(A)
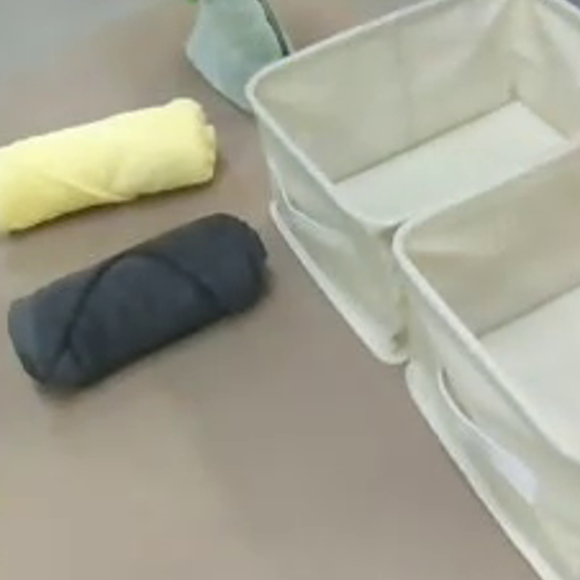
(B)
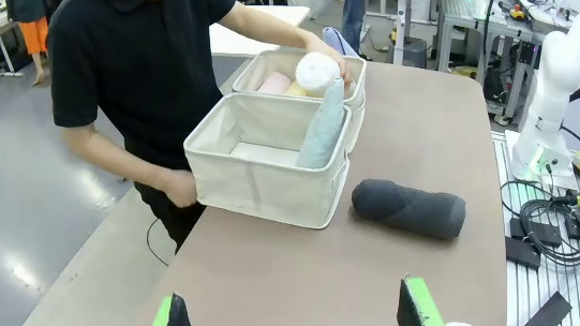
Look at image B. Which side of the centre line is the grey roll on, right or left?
right
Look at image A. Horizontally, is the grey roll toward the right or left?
left
